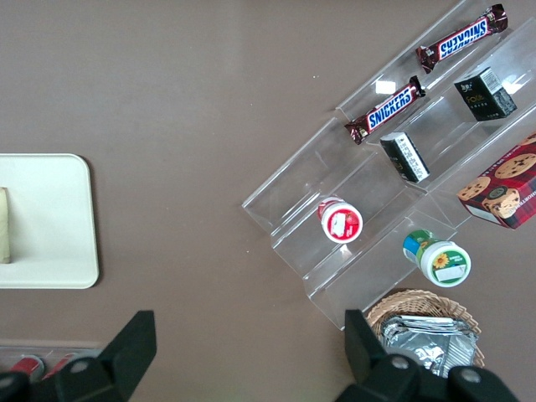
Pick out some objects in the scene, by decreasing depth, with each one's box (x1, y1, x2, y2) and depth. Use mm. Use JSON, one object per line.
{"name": "wicker basket", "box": [367, 290, 484, 368], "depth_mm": 616}
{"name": "clear plastic organizer", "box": [243, 2, 536, 327], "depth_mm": 541}
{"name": "chocolate bar", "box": [345, 76, 425, 144], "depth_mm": 519}
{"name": "white and red jar", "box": [317, 196, 363, 244], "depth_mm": 409}
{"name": "white and green jar", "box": [403, 229, 472, 287], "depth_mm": 375}

